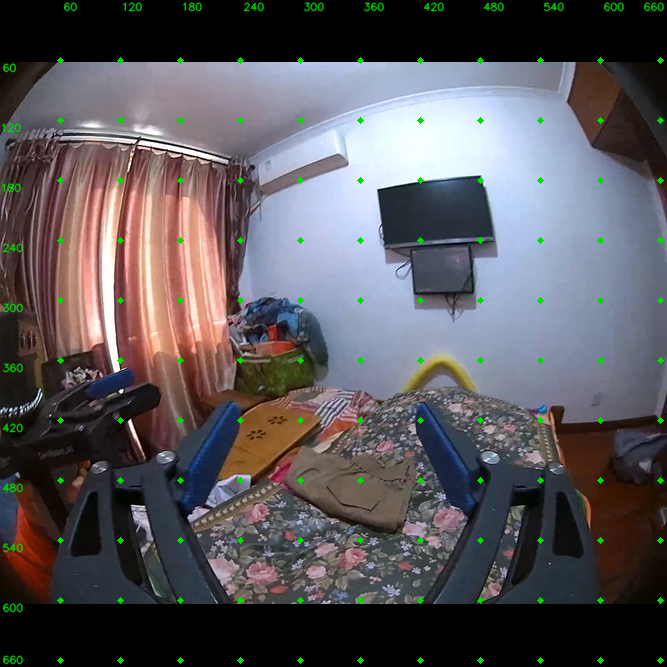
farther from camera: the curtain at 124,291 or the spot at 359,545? the curtain at 124,291
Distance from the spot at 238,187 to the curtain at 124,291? 1.46 m
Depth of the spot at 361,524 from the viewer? 0.41 m
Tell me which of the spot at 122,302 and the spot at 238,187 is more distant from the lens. the spot at 238,187
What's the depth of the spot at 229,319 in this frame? 2.05 m
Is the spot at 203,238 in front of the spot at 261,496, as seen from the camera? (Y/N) N
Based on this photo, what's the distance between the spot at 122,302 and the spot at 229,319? 0.93 m
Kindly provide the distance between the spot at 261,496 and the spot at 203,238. 1.99 m
